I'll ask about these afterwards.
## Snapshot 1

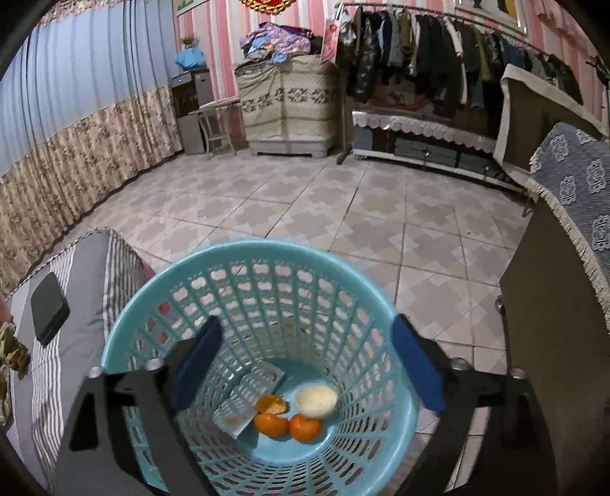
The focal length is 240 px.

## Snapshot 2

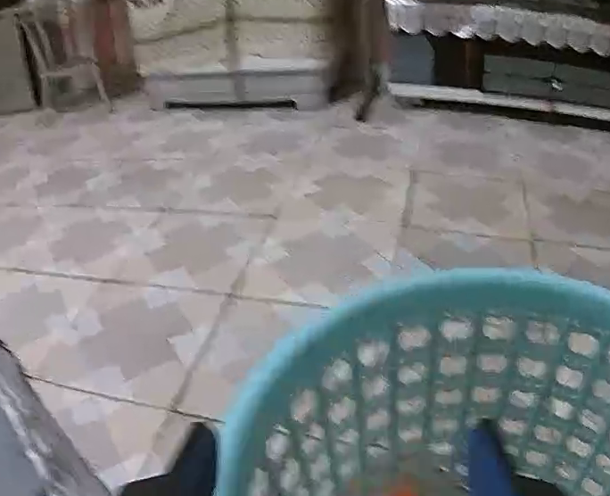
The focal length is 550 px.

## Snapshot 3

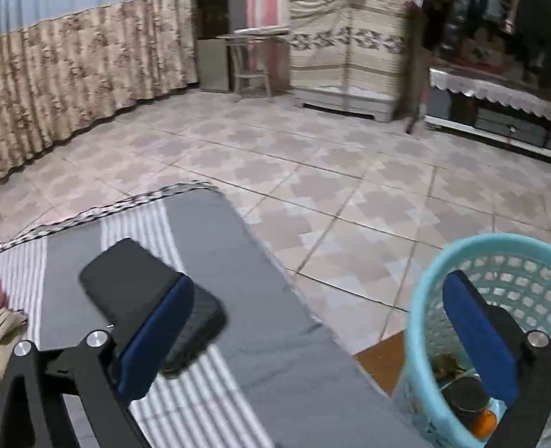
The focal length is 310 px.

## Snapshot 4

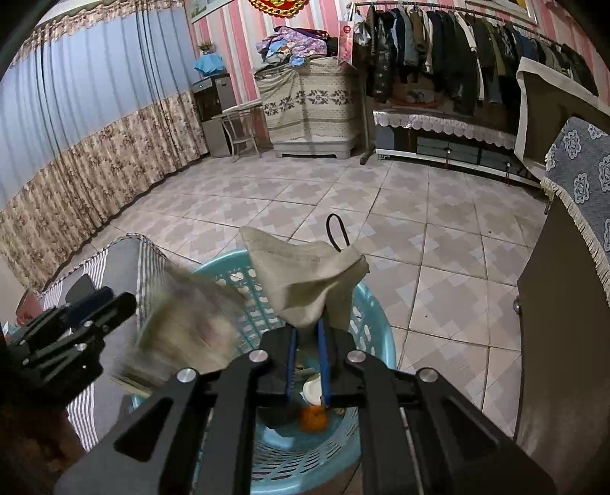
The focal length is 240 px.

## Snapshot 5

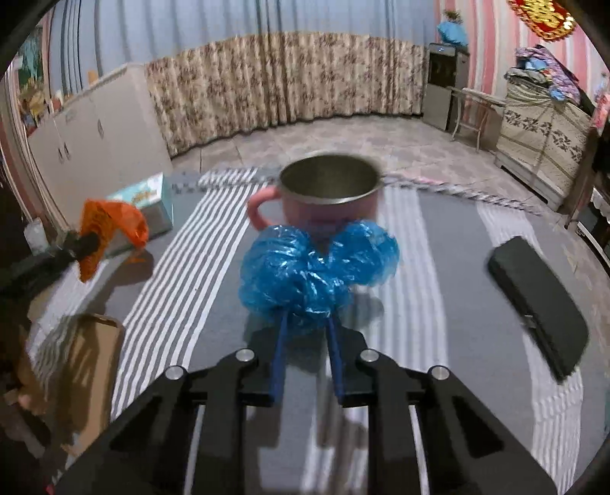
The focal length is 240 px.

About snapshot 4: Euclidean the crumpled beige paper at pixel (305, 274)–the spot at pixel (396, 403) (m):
0.076
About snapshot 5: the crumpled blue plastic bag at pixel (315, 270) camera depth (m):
0.122
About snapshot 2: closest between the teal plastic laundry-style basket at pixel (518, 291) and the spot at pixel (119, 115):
teal plastic laundry-style basket at pixel (518, 291)
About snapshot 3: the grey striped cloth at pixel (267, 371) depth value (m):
0.210
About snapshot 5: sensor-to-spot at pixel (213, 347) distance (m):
0.148
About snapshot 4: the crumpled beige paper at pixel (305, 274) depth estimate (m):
0.116
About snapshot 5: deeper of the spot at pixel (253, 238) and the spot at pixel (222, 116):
spot at pixel (222, 116)
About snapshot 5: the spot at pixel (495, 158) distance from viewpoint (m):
1.443
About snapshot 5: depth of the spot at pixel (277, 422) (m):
0.112
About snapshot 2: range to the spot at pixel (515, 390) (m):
0.288
